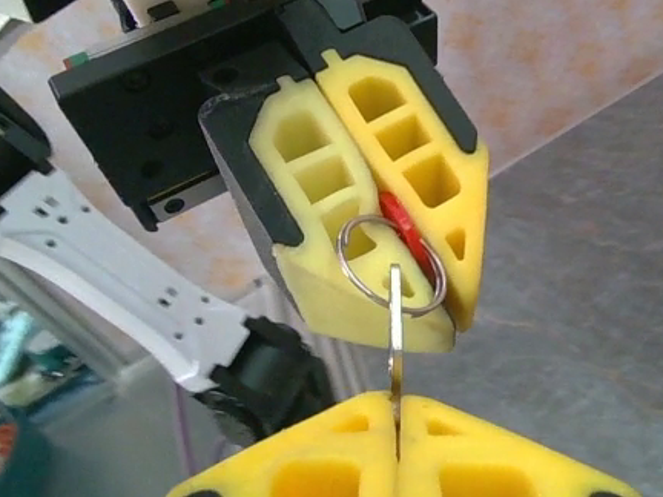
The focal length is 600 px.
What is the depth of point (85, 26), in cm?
63.1
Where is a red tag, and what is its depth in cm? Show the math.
Location: (392, 209)
Edges: (381, 193), (433, 267)
Size in the image = sqrt((433 - 381)^2 + (267 - 193)^2) = 90 px
Physical size ≈ 1.9 cm
Distance = focal length * physical size / size in the image = 600 * 1.9 / 90 = 12.7 cm
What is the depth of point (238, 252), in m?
0.802
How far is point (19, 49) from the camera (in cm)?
62.3
